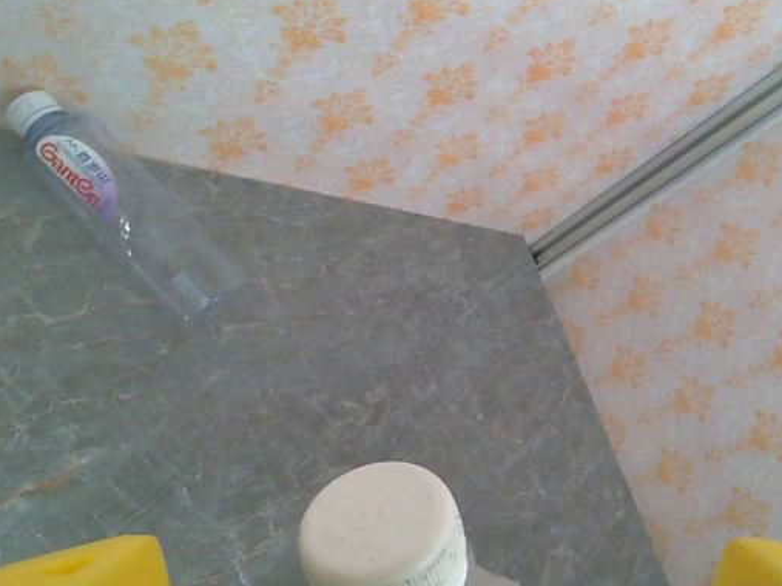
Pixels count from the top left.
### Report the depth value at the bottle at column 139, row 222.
396 mm

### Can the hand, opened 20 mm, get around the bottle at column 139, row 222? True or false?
false

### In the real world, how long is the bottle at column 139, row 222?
179 mm

